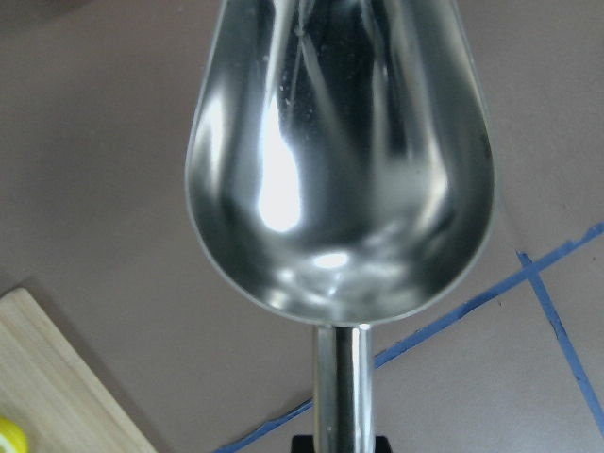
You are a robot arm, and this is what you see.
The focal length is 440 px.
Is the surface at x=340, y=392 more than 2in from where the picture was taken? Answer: Yep
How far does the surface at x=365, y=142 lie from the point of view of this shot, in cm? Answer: 13.1cm
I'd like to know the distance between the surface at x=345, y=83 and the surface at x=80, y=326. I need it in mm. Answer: 290mm
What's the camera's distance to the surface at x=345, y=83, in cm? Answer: 13.7cm
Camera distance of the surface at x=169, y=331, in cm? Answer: 33.8cm
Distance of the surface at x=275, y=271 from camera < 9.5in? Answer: Yep
